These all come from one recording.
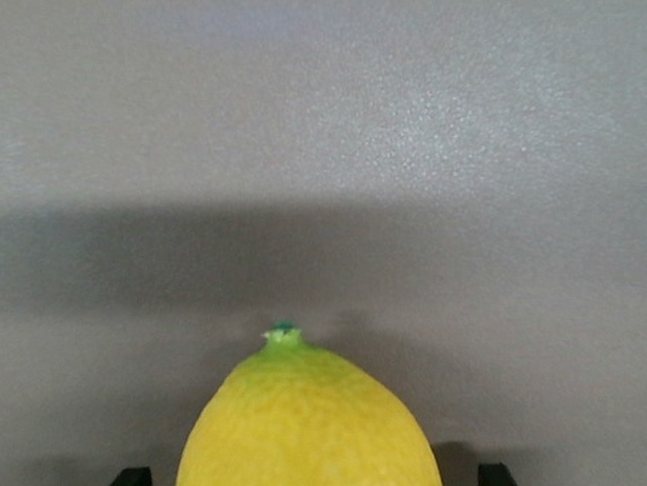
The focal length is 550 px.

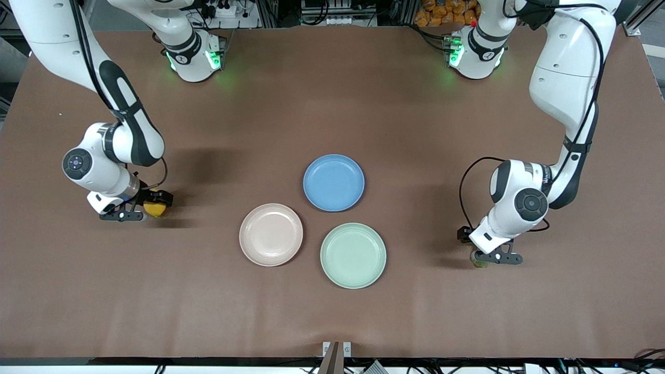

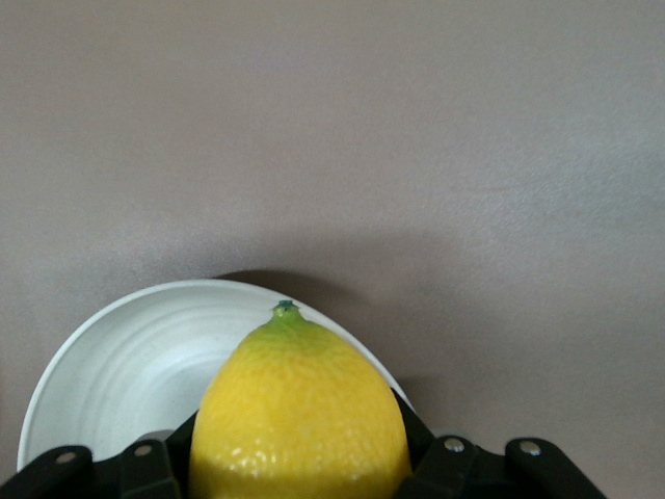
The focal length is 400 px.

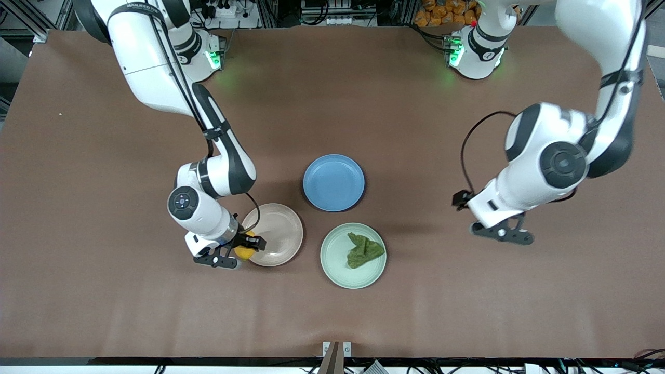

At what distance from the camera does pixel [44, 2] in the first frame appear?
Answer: The camera is 14.6 centimeters from pixel [44, 2] in the first frame.
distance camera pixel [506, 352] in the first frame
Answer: Somewhere near 14.9 centimeters.
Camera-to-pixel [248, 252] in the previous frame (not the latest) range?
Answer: About 20.1 centimeters.
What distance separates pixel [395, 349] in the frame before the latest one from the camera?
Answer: 19.1 centimeters, roughly.
